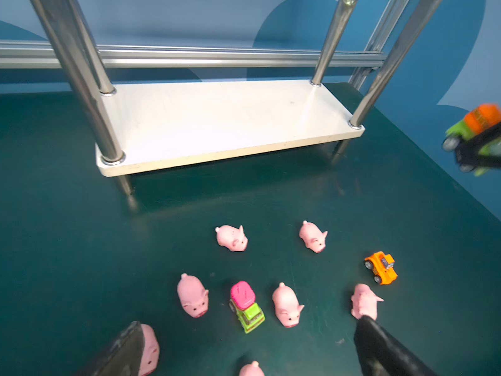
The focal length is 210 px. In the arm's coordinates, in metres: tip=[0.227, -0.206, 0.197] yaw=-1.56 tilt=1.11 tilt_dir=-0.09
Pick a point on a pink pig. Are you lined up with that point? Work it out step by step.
Pink pig: pixel (193, 294)
Where the gripper would land if lowered vertically: (214, 359)
Gap right in the picture ≈ -0.031 m
Gap up in the picture ≈ 0.058 m
Picture right, in the arm's axes = (cos(yaw), sin(yaw)) = (cos(-1.56), sin(-1.56)) = (0.011, -1.000)
Picture up, in the arm's axes = (-sin(yaw), cos(yaw)) = (1.000, 0.011)
Move = gap right × picture right + gap up × picture up = -0.031 × (0.011, -1.000) + 0.058 × (1.000, 0.011) = (0.058, 0.032) m
New position = tip + move = (0.227, -0.206) + (0.058, 0.032) = (0.285, -0.174) m
Distance to move = √(0.058² + 0.032²) = 0.066 m
Lined up (within 0.02 m)? 0.066 ≥ 0.02, so no
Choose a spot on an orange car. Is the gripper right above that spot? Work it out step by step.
Orange car: pixel (378, 263)
Where the gripper would land if lowered vertically: (214, 359)
Gap right in the picture ≈ 0.244 m
Gap up in the picture ≈ 0.113 m
Picture right, in the arm's axes = (cos(yaw), sin(yaw)) = (cos(-1.56), sin(-1.56)) = (0.011, -1.000)
Picture up, in the arm's axes = (-sin(yaw), cos(yaw)) = (1.000, 0.011)
Move = gap right × picture right + gap up × picture up = 0.244 × (0.011, -1.000) + 0.113 × (1.000, 0.011) = (0.116, -0.243) m
New position = tip + move = (0.227, -0.206) + (0.116, -0.243) = (0.343, -0.449) m
Distance to move = √(0.116² + (-0.243)²) = 0.269 m
Lined up (within 0.02 m)? 0.269 ≥ 0.02, so no
